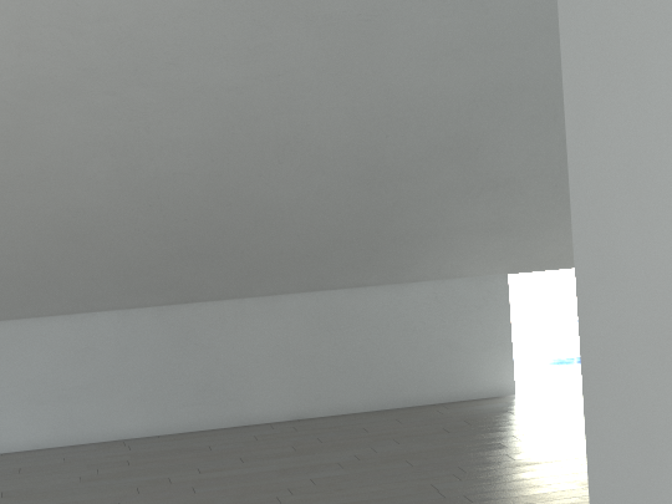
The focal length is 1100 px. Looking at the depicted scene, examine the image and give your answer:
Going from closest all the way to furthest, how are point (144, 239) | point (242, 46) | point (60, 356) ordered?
1. point (242, 46)
2. point (144, 239)
3. point (60, 356)

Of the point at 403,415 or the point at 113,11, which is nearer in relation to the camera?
the point at 113,11

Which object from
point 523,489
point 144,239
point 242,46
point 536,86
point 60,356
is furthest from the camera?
point 60,356

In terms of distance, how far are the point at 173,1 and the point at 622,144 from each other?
8.92 ft

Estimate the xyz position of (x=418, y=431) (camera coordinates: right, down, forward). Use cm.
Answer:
(54, 119, 745)

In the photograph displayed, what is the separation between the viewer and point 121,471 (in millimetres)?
6855

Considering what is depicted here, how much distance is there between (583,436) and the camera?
709cm

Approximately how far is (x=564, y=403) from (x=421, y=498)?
7.70ft

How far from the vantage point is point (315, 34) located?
5669 mm

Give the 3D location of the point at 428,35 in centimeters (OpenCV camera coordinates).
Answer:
(49, -115, 587)

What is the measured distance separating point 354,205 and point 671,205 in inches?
163

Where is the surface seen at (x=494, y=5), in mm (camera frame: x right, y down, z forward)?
(825, -1286, 5782)

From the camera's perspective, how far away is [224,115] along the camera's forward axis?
6067mm

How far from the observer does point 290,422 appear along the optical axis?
25.9 ft

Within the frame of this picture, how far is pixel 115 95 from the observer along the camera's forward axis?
573cm

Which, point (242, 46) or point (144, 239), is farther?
point (144, 239)

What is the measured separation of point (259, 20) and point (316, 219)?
1934mm

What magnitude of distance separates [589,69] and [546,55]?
2.90 metres

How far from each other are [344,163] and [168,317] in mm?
1874

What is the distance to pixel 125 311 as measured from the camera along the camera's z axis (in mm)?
7625

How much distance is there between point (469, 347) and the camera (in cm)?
829

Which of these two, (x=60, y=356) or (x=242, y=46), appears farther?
(x=60, y=356)

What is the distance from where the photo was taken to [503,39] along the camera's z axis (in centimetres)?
603
